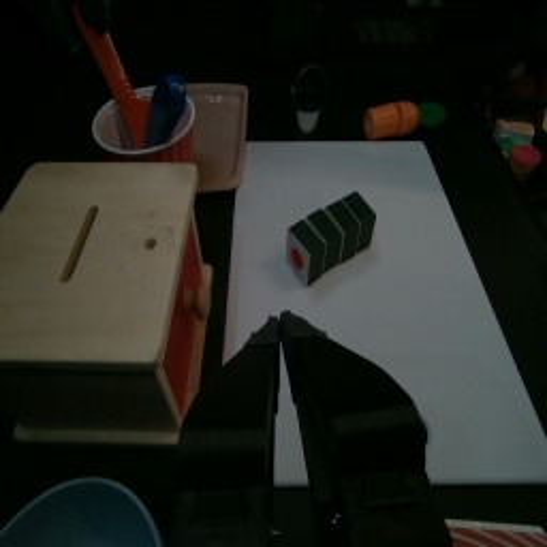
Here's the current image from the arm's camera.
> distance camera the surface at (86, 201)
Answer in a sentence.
It's roughly 205 millimeters from the lens.
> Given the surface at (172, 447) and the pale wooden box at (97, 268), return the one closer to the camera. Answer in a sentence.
The pale wooden box at (97, 268) sits closer.
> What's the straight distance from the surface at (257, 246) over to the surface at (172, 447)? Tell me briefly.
roughly 140 millimeters
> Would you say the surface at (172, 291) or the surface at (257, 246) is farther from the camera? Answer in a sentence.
It would be the surface at (257, 246).
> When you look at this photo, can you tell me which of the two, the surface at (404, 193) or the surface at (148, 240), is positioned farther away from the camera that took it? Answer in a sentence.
The surface at (404, 193) is further.
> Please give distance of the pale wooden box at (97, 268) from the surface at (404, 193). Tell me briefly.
274 millimeters
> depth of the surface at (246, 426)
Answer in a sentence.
The surface at (246, 426) sits about 72 millimeters away.
